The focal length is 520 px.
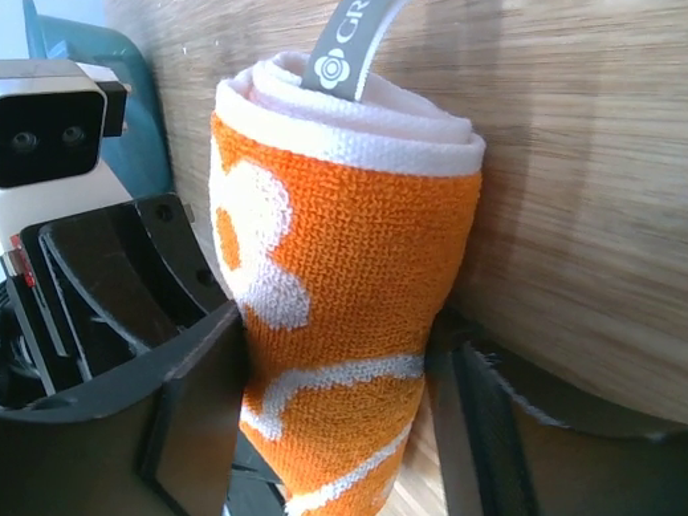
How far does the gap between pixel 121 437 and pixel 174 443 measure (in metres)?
0.021

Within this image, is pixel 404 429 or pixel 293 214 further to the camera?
pixel 404 429

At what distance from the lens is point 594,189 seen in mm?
100

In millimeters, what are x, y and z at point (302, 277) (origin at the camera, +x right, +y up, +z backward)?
(-9, -4, -110)

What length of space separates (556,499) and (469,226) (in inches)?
2.81

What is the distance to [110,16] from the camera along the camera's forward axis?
1.756 ft

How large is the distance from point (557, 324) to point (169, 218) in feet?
0.516

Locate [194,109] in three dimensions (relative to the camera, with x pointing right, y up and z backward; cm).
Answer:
(-9.6, 9.5, -33.0)

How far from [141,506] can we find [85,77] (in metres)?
0.177

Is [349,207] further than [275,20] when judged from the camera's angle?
No

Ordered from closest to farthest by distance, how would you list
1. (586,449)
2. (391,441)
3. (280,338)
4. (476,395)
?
(586,449), (476,395), (280,338), (391,441)

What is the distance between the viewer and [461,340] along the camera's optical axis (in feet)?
0.380

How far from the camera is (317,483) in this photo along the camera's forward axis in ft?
0.454

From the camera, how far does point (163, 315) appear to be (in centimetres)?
19.0

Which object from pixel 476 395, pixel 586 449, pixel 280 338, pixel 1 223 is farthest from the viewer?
pixel 1 223

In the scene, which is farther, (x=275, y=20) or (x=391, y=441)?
(x=275, y=20)

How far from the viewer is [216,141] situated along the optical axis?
114 millimetres

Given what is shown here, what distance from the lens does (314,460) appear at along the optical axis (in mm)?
133

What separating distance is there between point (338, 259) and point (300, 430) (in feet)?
0.160

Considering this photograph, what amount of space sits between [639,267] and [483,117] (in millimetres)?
49

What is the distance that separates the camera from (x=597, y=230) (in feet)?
0.333

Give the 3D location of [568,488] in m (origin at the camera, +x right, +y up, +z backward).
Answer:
(0.025, -0.026, -0.057)

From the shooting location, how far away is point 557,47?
10.1 cm
